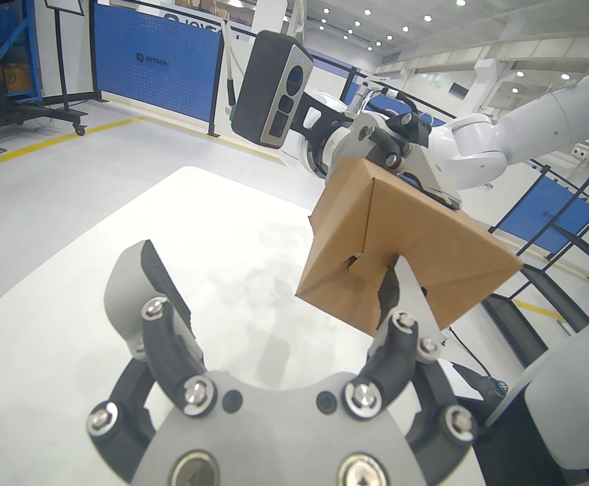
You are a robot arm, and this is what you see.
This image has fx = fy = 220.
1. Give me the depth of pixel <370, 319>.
5.3 in
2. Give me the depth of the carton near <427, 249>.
4.1 in
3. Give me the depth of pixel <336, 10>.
173.2 in
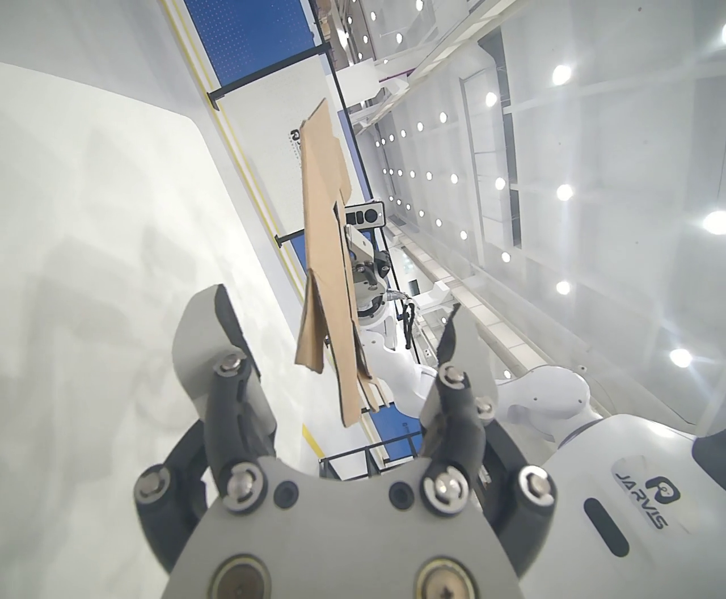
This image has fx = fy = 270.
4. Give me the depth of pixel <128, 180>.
10.7 in
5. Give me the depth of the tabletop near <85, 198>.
8.4 in
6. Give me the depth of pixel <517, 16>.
126.7 in
